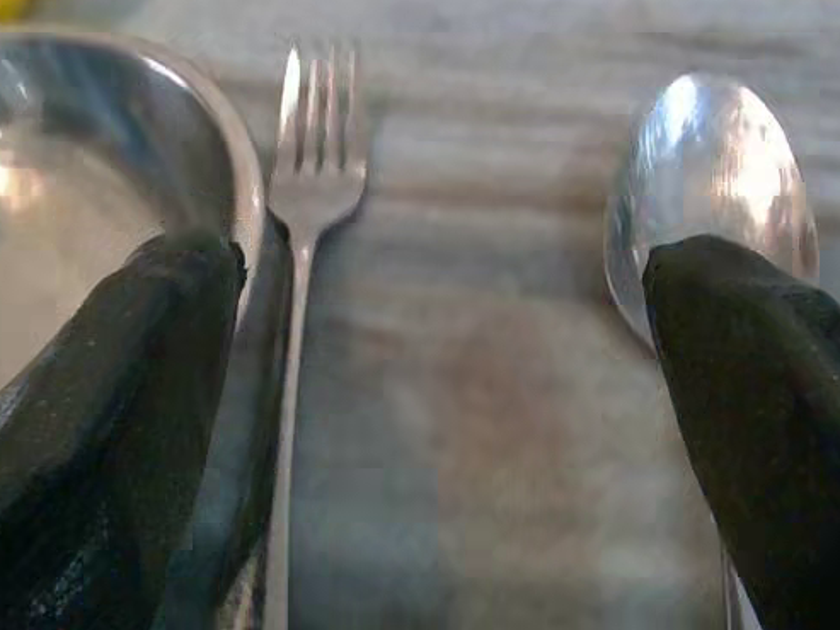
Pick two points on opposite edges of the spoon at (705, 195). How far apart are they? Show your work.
Actual size ≈ 4.1 cm
Endpoints: (604, 235), (793, 161)
Size in pixels = √((793 - 604)² + (235 - 161)²) = 203 px
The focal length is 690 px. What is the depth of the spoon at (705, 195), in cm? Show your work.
Depth = focal length · actual size / size in pixels = 690 · 4.1 / 203 = 13.9 cm
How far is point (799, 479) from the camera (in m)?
0.065
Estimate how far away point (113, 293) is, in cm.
7.6
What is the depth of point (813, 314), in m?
0.072
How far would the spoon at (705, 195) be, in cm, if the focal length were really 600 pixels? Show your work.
Depth = focal length · actual size / size in pixels = 600 · 4.1 / 203 = 12.1 cm
